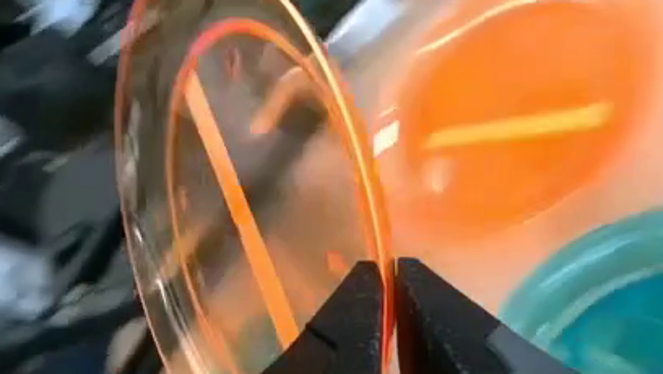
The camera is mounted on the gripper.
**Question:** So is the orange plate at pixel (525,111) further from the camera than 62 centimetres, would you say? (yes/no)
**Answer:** no

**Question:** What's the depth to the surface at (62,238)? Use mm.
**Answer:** 1087 millimetres

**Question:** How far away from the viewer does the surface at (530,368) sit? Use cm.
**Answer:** 6.2 centimetres

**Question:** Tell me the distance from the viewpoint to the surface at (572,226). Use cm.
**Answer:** 21.1 centimetres

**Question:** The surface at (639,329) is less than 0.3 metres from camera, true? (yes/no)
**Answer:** yes

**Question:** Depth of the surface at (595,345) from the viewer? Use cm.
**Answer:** 18.5 centimetres

